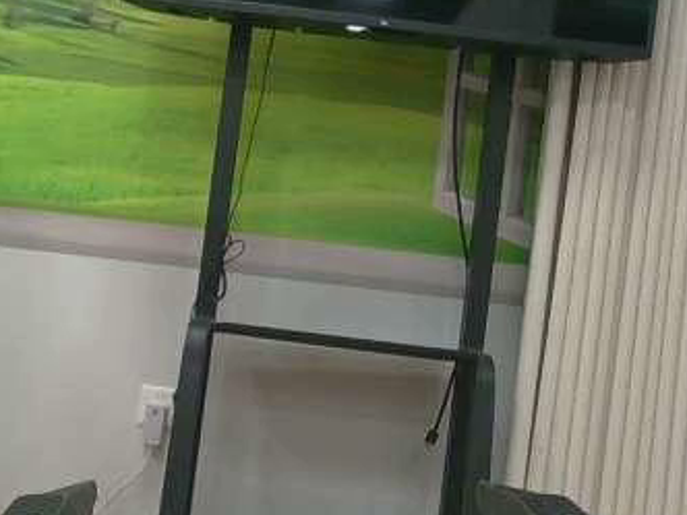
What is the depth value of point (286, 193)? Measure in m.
1.71 m.

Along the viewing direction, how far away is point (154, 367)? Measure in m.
1.67 m.

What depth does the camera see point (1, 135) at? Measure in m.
1.69 m.

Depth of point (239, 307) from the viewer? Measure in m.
1.69 m.

